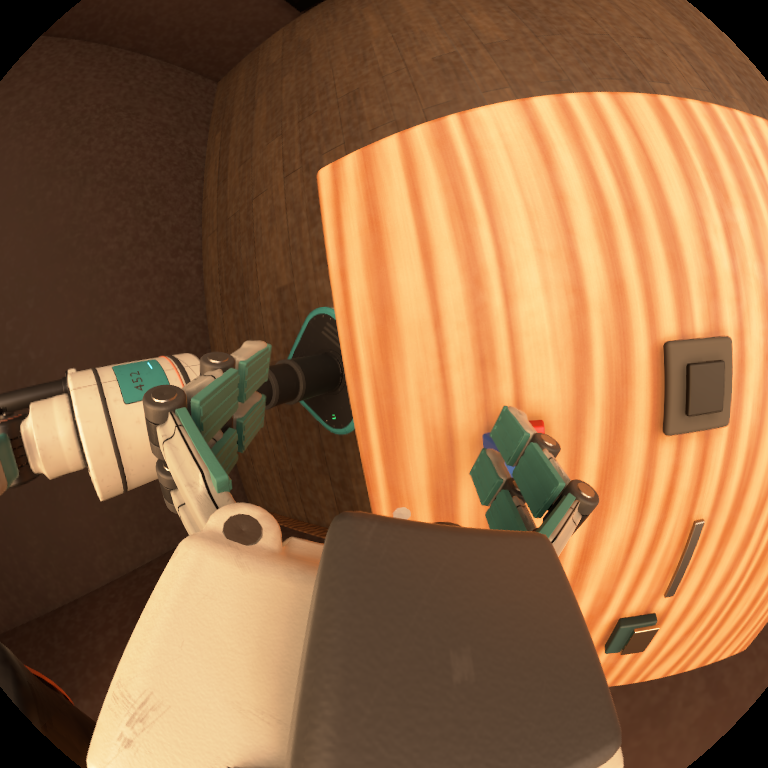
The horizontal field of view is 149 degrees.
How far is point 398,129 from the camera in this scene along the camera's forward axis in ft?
3.44

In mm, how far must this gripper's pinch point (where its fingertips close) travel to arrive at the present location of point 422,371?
196

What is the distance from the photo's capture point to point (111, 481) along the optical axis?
38.1 centimetres

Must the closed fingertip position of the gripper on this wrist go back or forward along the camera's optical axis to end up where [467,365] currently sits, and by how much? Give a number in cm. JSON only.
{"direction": "forward", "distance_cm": 16.2}

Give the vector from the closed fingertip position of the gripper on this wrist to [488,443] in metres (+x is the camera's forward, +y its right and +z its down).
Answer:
(0.117, 0.102, 0.040)

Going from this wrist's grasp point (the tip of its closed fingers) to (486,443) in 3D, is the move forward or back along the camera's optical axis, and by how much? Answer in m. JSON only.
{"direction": "forward", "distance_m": 0.123}

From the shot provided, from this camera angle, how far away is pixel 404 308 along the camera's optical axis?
0.33 meters

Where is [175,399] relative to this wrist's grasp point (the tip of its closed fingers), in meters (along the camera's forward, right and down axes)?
(-0.076, -0.060, -0.012)

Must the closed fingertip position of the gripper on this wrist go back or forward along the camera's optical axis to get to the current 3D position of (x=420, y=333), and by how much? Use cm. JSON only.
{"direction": "forward", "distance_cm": 18.0}

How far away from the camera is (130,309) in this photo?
1.39 meters

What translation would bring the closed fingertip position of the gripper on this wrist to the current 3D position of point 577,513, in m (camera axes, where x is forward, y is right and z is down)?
(-0.068, 0.070, 0.029)

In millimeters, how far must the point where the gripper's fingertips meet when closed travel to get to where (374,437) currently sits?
241

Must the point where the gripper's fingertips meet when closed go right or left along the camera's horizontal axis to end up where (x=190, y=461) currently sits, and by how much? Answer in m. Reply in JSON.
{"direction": "left", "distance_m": 0.044}

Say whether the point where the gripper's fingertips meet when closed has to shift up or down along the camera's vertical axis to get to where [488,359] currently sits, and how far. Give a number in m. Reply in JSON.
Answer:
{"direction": "up", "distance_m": 0.043}

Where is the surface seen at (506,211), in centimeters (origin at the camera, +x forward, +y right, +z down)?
(25.7, 13.0, -18.3)

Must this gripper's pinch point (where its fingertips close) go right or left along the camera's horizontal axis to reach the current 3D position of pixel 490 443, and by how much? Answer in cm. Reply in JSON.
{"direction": "right", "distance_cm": 10.2}

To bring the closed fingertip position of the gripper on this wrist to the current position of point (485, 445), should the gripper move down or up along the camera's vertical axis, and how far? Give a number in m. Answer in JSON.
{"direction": "down", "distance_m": 0.044}

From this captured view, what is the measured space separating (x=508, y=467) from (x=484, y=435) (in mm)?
49
